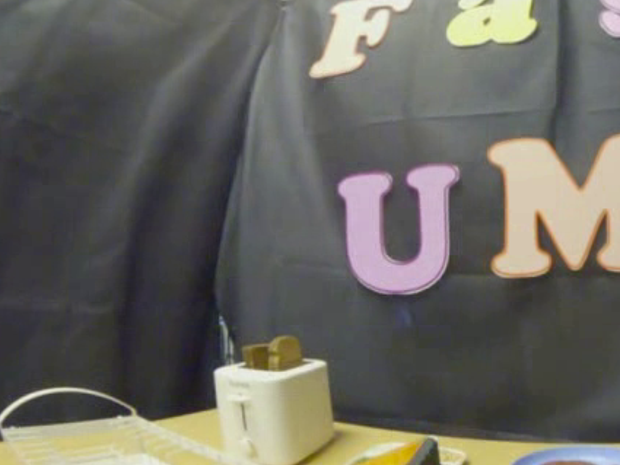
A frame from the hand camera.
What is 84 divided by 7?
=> 84 divided by 7 is 12.
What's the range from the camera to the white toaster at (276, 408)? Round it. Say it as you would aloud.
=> sixty-seven centimetres
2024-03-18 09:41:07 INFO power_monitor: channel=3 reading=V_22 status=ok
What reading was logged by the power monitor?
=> The reading was V_22.
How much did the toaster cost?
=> The photo can't tell me what the toaster cost.
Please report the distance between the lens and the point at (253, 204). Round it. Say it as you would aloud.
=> one hundred thirty-five centimetres
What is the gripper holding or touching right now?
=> No gripper is visible in the photo, and nothing can be seen being held.
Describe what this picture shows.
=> A white toaster with brown bread-like slices sits on a yellowish table beside a white wire rack, in front of a black cloth backdrop with large colourful letters.
